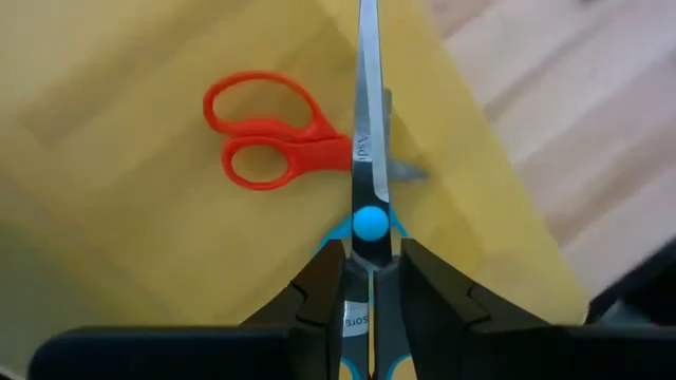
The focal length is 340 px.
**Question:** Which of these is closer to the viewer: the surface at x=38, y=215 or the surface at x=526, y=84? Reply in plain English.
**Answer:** I'd say the surface at x=38, y=215.

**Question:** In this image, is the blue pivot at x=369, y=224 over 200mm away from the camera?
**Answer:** No

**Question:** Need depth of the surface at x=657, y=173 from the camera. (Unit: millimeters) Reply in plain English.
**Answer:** 242mm from the camera.

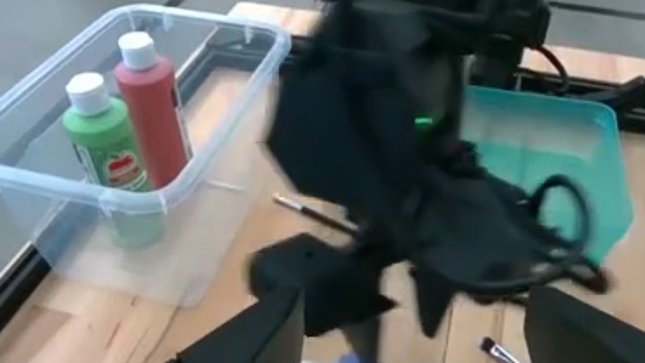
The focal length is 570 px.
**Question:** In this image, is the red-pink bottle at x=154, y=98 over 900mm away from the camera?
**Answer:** No

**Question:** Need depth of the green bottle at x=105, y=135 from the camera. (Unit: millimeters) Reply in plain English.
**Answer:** 457mm from the camera.

